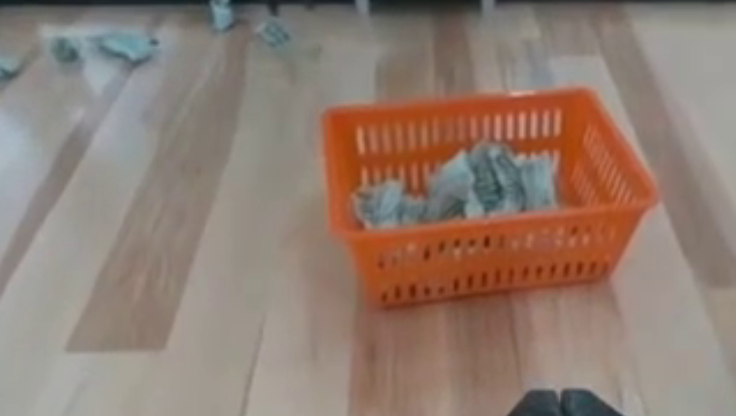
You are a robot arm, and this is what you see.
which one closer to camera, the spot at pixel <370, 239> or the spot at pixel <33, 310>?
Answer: the spot at pixel <370, 239>
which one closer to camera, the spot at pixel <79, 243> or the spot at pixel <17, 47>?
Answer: the spot at pixel <79, 243>
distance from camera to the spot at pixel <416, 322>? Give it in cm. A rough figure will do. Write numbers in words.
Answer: thirty-six centimetres
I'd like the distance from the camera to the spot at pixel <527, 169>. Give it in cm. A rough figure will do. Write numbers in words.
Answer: forty-one centimetres
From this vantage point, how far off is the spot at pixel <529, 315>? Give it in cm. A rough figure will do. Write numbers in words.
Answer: thirty-six centimetres
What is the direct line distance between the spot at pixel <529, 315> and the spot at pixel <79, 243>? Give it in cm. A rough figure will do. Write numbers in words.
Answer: twenty-four centimetres
